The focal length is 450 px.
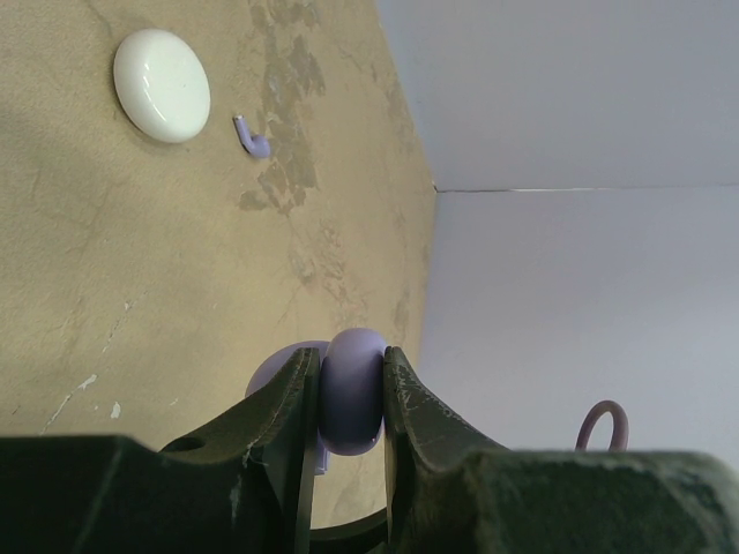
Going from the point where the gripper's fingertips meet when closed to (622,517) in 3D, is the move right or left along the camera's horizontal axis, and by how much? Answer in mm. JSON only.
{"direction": "right", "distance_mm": 25}

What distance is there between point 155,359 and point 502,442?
658mm

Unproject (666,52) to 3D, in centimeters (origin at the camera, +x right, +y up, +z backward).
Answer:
(37.3, 29.2, -56.8)

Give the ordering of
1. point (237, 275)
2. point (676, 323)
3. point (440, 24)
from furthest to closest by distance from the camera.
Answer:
point (676, 323) → point (440, 24) → point (237, 275)

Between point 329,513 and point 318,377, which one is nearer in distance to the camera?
point 318,377

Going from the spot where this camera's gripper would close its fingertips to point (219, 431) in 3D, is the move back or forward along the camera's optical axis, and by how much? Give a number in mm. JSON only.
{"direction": "back", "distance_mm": 69}

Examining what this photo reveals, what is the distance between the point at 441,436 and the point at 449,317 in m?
0.784

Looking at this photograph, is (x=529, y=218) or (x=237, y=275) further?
(x=529, y=218)

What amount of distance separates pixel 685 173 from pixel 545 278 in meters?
0.305

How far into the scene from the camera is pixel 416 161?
74.8 centimetres

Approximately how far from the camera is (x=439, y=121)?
74.4 cm

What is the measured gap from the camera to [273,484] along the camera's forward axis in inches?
2.83

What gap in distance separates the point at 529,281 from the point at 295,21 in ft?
2.078

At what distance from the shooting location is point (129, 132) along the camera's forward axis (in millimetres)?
207

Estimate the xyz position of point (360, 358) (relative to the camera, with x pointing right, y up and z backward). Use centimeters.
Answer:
(-0.4, -2.3, -13.6)

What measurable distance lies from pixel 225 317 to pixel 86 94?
5.59 inches

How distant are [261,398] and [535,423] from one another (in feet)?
2.444

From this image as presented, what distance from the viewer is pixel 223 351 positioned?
0.918ft

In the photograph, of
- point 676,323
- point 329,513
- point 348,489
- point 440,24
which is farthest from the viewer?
point 676,323

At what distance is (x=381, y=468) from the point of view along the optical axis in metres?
0.623

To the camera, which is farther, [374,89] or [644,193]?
[644,193]

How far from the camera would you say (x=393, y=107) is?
2.002 feet

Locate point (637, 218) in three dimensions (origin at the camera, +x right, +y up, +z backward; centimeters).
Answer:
(48.7, 11.5, -82.5)

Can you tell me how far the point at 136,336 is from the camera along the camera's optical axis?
216 mm

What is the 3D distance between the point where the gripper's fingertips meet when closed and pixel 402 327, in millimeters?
552

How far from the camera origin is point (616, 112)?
676 millimetres

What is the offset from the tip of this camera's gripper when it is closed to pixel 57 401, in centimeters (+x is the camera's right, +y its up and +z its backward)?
(-12.0, -2.4, -3.1)
